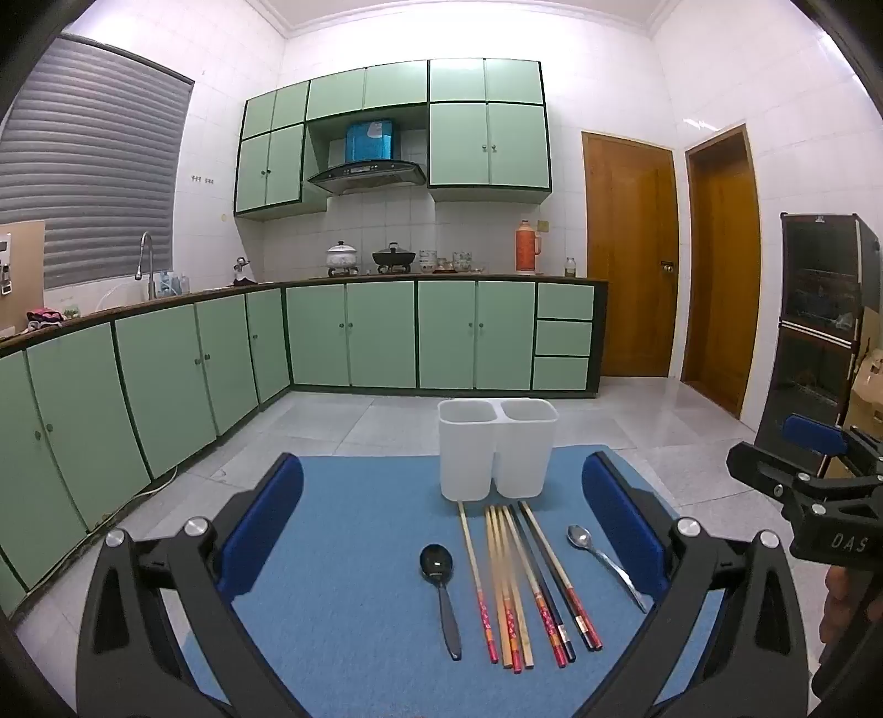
- Which side of the image would the silver spoon at (578,534) move toward on its way to the black spoon at (436,564), the left or the right?
= left
- To get the black spoon at (436,564) onto the white two-compartment holder at (504,439), is the required image direction down or up?
= up
- what move in the camera's directions, left/right, up/down and forward/back, gets the silver spoon at (578,534) to where the white two-compartment holder at (504,439) is? In inches, please.
= left: 3.4, up: 4.3, forward: 2.3
